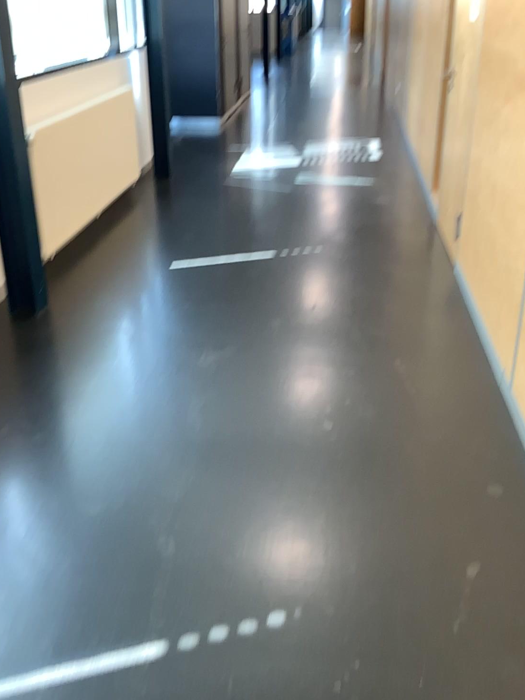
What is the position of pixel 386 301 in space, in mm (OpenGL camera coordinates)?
(675, 265, -4155)

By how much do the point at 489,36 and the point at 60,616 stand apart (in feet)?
10.4

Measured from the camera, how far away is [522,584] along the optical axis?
2202 millimetres

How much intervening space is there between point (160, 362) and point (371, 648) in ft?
5.95

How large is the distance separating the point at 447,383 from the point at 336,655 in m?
1.60

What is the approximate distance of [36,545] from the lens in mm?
2356

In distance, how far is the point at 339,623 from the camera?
207 cm

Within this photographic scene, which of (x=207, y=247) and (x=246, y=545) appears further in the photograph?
(x=207, y=247)

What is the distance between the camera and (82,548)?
234 cm

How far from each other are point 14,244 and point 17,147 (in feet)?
1.63

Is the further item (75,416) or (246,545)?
(75,416)

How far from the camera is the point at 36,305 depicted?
13.2 feet

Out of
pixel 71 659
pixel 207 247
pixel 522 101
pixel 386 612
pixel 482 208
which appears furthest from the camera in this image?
pixel 207 247

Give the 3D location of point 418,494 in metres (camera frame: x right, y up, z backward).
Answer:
(0.52, -0.49, -2.59)

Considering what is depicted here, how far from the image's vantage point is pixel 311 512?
8.21ft

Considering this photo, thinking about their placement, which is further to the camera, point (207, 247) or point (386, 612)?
point (207, 247)

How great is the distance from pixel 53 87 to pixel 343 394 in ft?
9.56

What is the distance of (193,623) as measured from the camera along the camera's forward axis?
207 cm

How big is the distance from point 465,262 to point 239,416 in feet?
5.85

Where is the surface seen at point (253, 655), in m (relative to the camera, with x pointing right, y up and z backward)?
(-0.02, -0.77, -1.97)

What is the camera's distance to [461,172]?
431 cm

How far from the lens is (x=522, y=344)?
281 cm

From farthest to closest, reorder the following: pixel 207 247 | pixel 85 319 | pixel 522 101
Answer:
1. pixel 207 247
2. pixel 85 319
3. pixel 522 101
